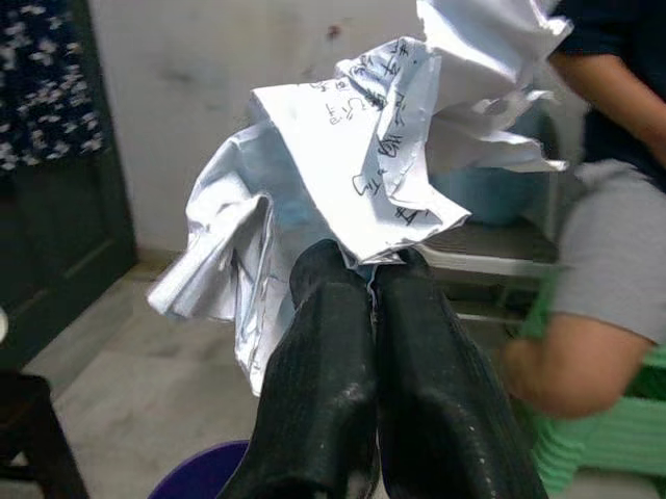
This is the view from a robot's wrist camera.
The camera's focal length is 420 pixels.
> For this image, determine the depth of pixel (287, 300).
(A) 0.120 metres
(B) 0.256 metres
A
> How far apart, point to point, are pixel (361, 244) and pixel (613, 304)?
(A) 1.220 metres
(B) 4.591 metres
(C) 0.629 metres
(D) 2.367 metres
C
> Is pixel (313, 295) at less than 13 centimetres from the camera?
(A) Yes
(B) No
A
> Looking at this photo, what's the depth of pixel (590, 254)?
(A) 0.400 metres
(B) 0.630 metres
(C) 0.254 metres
B
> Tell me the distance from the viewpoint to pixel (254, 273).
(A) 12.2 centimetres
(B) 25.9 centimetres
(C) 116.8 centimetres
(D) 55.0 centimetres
A
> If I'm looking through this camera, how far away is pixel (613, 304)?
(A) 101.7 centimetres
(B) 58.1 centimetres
B
